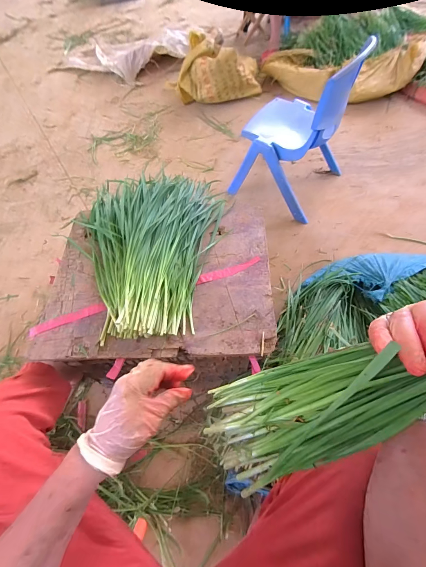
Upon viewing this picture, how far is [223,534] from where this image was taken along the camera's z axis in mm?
610

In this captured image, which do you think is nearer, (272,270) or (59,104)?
(272,270)

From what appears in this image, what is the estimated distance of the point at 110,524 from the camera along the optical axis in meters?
0.400

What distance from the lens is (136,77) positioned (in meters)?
1.755

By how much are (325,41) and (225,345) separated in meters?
1.848

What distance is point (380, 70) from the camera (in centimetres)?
141.1

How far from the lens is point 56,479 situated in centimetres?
29.2

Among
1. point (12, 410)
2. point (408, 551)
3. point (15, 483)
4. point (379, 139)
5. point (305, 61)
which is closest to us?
point (408, 551)

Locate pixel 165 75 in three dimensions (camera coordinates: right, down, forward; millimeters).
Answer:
(-292, -1288, 1719)

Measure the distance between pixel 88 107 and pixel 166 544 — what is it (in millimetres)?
1963

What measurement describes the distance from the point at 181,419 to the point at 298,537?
45.2 cm

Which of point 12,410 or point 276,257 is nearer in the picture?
point 12,410

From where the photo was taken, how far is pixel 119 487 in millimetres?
641

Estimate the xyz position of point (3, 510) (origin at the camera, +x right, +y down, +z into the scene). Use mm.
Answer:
(-264, 287, 349)

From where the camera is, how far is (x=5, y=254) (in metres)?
1.061

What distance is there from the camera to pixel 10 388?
1.558 feet

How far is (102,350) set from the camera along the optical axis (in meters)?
0.535

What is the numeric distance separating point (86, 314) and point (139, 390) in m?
0.311

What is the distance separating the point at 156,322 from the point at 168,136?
3.954 ft

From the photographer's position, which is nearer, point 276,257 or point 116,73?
point 276,257

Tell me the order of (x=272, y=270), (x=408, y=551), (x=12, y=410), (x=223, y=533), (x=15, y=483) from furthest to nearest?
(x=272, y=270), (x=223, y=533), (x=12, y=410), (x=15, y=483), (x=408, y=551)

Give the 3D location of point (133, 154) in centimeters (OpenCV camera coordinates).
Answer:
(-38.2, -61.8, 133.5)

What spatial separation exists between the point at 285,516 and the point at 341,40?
6.793ft
